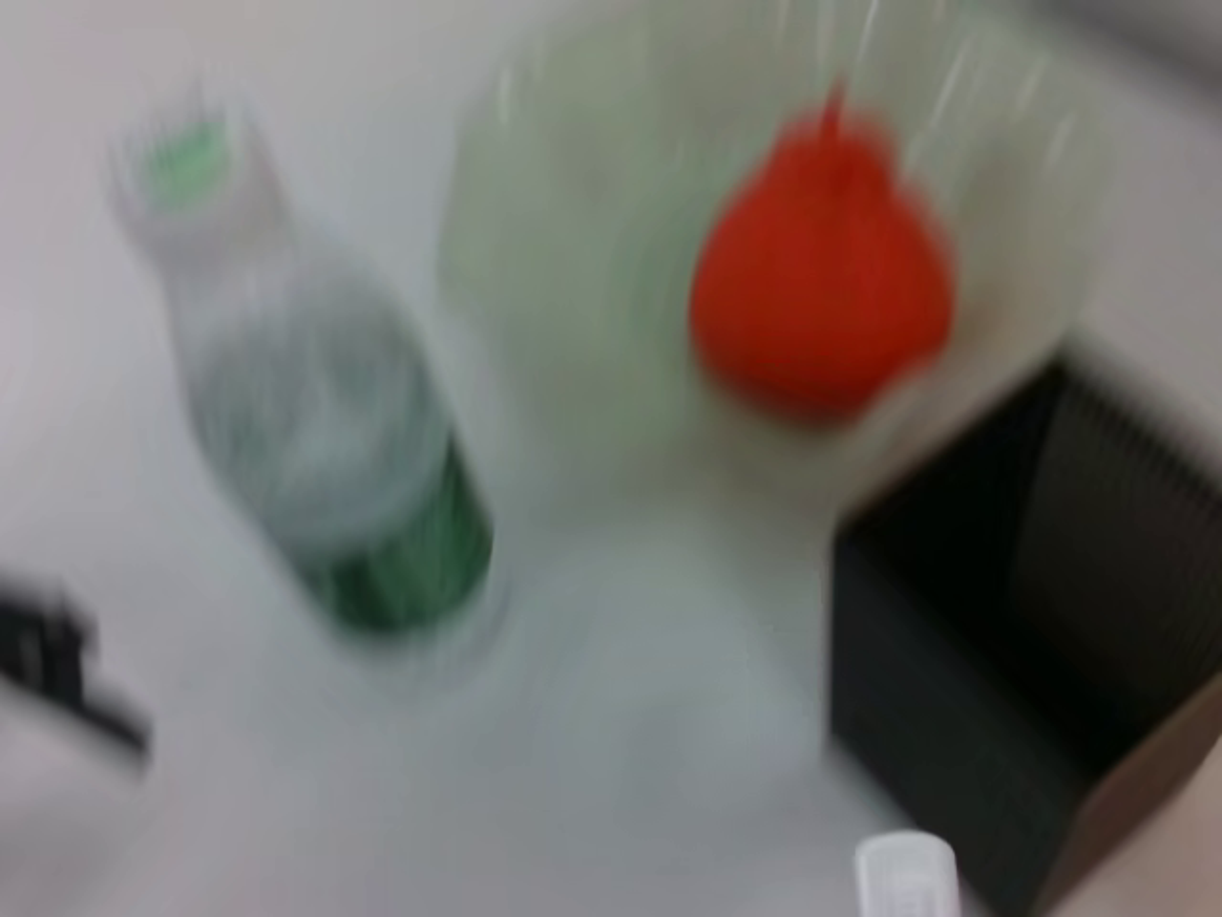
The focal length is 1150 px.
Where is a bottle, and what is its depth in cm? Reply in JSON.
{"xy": [319, 419], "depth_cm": 28.0}
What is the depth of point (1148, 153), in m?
0.44
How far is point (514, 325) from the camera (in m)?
0.40
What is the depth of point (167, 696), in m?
0.38
